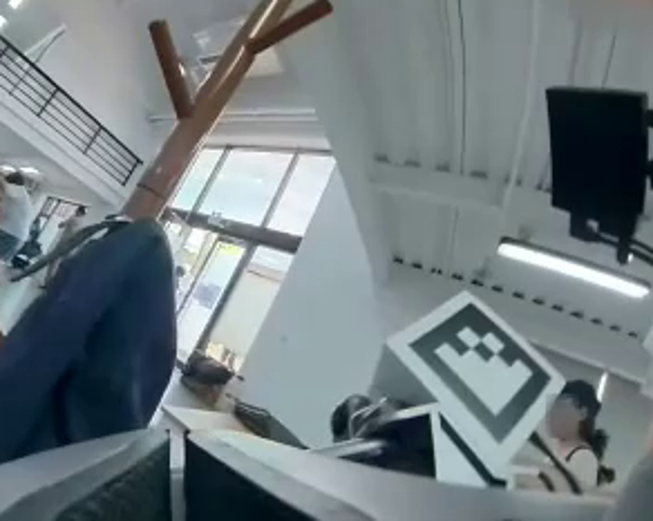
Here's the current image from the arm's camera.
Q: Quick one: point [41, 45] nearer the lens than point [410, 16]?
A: no
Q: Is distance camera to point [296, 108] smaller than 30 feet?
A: yes
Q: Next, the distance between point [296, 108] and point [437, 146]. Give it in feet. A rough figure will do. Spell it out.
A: ten feet
